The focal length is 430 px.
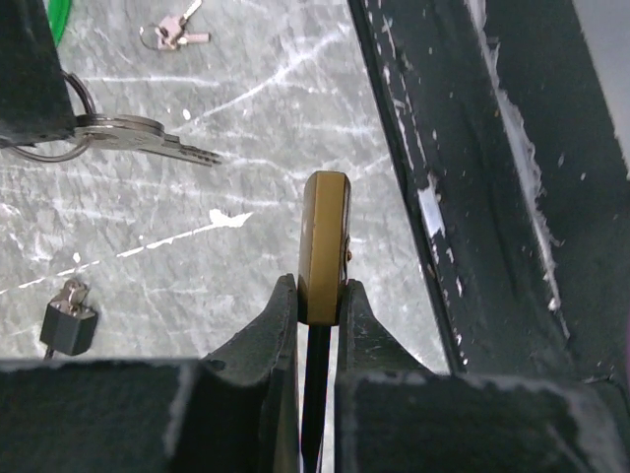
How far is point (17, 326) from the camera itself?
36.1cm

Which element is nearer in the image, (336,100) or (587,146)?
(587,146)

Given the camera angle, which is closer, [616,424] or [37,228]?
[616,424]

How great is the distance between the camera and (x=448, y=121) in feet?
0.851

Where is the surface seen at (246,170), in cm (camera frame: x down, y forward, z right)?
(-4.6, 30.2, -4.7)

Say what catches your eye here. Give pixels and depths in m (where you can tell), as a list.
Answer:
- small black lock [68,323]: 0.321 m
- key [152,141]
- brass padlock [324,247]: 0.126 m

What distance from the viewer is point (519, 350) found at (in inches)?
9.61

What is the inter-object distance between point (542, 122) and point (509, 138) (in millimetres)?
20

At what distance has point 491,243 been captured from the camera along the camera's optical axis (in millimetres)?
250

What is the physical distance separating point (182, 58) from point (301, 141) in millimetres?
114

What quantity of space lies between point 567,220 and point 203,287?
0.242 metres

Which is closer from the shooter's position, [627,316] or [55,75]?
[55,75]

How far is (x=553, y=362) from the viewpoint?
0.777 feet

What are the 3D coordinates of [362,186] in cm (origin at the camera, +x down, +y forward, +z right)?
(-3.2, 27.7, 3.2)

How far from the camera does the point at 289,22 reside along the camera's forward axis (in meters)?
0.294

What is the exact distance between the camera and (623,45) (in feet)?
0.749

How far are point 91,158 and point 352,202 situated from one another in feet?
0.696

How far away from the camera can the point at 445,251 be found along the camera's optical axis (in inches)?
10.20
